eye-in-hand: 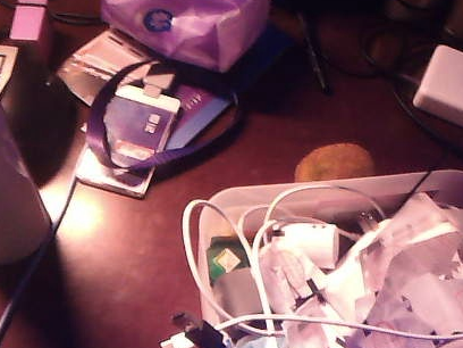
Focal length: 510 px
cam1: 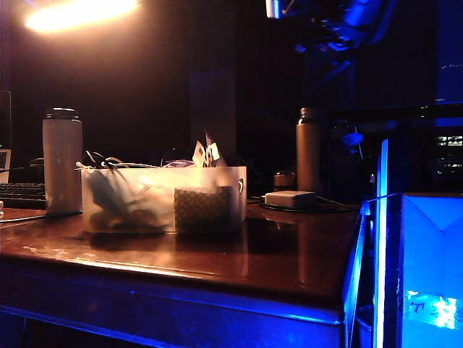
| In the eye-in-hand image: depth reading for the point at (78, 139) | 19 inches |
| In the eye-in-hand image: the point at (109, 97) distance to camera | 19 inches |
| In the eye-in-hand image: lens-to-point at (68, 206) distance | 17 inches |
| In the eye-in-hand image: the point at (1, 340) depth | 15 inches |
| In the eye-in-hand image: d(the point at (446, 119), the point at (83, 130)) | 14 inches |
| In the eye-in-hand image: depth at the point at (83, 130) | 19 inches |
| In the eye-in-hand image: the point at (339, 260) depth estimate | 14 inches |
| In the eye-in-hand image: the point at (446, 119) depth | 20 inches |
